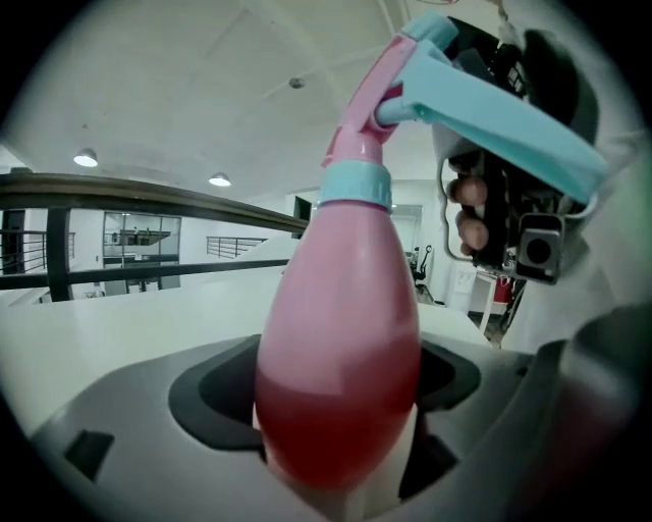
Could you estimate how far the spot at (349, 166) is from the camera? (Unit: cm) Answer in a sentence.
Answer: The spot at (349, 166) appears at a camera distance of 6.1 centimeters.
Could you estimate how far the spot at (360, 207) is from the camera? (Unit: cm) Answer in a sentence.
Answer: The spot at (360, 207) appears at a camera distance of 6.1 centimeters.
Could you estimate how far the spot at (331, 134) is from the camera? (Unit: cm) Answer in a sentence.
Answer: The spot at (331, 134) appears at a camera distance of 229.1 centimeters.
Could you estimate how far the spot at (344, 207) is from the camera? (Unit: cm) Answer in a sentence.
Answer: The spot at (344, 207) appears at a camera distance of 6.2 centimeters.
Could you estimate how far the spot at (378, 187) is from the camera? (Unit: cm) Answer in a sentence.
Answer: The spot at (378, 187) appears at a camera distance of 6.1 centimeters.
